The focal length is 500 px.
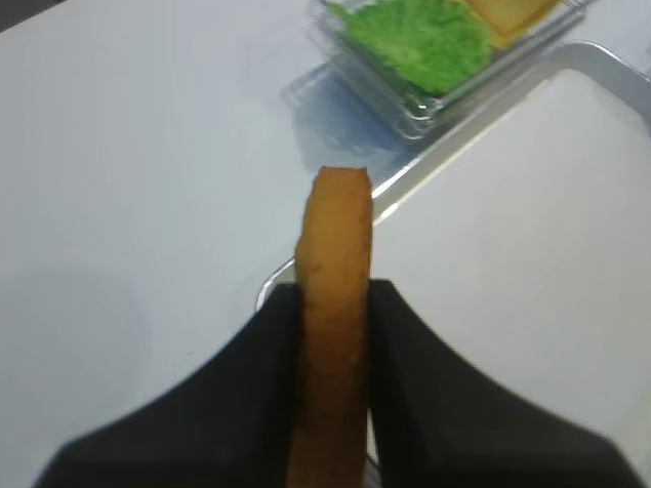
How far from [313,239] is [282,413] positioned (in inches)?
1.49

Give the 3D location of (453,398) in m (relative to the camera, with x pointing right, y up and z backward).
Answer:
(0.018, -0.021, -0.070)

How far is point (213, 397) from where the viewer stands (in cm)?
7.1

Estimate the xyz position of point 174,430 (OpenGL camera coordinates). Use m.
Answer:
(-0.018, -0.022, -0.061)

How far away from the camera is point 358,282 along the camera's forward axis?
4.25 inches

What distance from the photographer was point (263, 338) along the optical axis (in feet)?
0.30

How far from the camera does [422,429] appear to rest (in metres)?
0.06

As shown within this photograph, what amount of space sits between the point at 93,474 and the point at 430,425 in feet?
0.12

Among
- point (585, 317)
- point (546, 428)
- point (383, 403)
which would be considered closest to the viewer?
point (546, 428)

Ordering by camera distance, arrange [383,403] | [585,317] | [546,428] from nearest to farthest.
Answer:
[546,428] < [383,403] < [585,317]

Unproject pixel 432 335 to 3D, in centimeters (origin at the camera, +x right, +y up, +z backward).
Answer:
(1.9, -1.7, -9.2)

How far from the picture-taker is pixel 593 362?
290 millimetres

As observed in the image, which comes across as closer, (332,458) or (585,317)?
(332,458)

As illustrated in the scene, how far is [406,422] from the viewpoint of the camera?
0.07 meters

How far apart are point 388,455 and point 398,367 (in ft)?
0.08

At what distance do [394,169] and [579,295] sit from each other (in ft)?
0.44

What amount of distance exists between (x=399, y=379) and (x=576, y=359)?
0.830ft

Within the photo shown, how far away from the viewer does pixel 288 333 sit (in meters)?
0.10

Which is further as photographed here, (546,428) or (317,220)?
(317,220)

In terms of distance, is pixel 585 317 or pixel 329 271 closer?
pixel 329 271

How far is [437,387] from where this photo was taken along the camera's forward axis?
74 millimetres

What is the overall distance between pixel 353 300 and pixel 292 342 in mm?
16

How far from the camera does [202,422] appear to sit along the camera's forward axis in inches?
2.49
